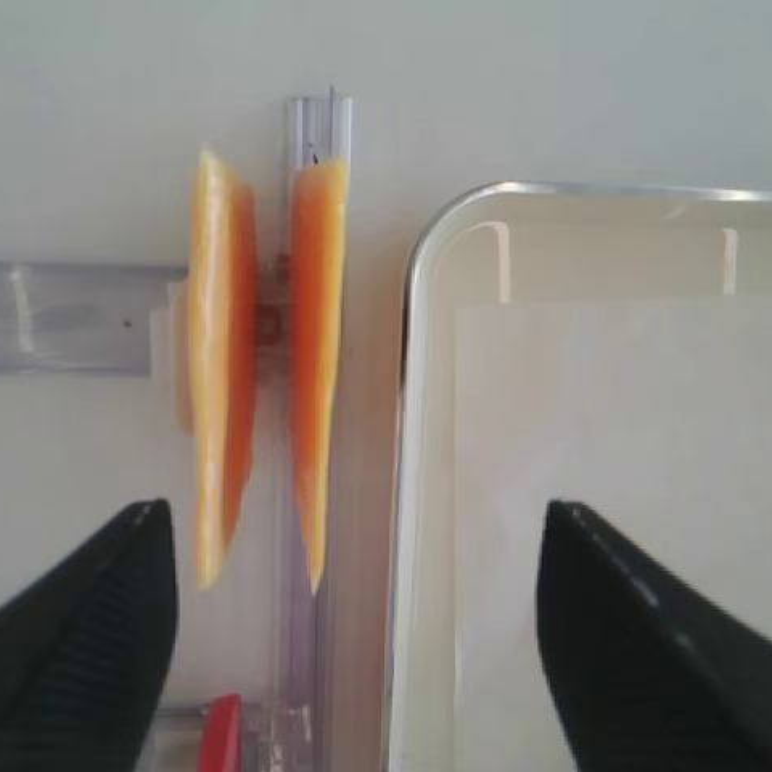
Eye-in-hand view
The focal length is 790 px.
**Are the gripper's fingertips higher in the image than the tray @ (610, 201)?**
No.

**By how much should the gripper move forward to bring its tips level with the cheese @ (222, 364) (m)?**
0.039 meters.

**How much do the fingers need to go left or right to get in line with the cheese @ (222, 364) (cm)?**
2.6 centimeters to the left.

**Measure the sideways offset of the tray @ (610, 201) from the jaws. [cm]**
7.5 centimeters to the right.

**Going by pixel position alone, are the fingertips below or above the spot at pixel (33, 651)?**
Above.

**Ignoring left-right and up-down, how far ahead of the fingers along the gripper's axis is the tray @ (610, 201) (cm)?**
12.7 centimeters.

